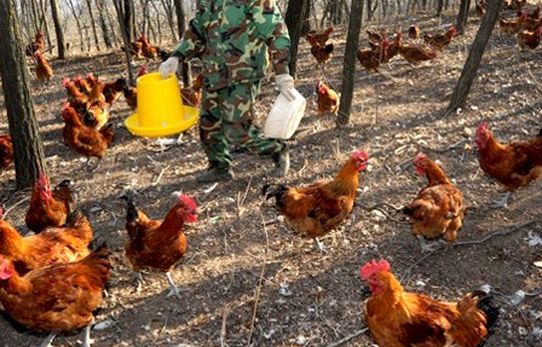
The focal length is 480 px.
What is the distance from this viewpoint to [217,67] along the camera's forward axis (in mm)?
5079

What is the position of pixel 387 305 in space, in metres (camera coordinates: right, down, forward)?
(0.75, 0.82, 3.15)

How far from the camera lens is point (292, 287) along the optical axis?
4.32 meters

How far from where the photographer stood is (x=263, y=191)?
17.9 ft

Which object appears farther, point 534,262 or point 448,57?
point 448,57

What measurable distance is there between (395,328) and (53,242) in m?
2.82

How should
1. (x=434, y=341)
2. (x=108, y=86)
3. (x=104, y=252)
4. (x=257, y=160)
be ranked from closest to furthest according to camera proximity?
(x=434, y=341), (x=104, y=252), (x=257, y=160), (x=108, y=86)

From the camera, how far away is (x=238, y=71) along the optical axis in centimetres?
505

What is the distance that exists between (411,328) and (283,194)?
5.55 ft

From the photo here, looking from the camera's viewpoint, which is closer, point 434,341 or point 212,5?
point 434,341

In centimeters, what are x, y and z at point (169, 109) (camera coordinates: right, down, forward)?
(-86, -56, 413)

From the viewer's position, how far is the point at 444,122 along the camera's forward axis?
7.24 meters

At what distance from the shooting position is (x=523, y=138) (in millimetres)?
6545

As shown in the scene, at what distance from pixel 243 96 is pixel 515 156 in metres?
2.87

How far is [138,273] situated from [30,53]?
11.7m

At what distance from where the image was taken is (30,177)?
18.5ft

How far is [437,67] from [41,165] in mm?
8024

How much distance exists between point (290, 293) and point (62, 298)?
1.79 meters

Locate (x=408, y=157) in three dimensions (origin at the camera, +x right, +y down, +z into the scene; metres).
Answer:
(1.80, -0.22, 6.26)

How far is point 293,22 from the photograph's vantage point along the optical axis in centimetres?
692

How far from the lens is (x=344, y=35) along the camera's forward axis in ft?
51.8

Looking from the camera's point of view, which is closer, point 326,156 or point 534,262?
point 534,262

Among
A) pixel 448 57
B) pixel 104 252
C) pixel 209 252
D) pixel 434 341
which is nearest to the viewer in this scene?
pixel 434 341
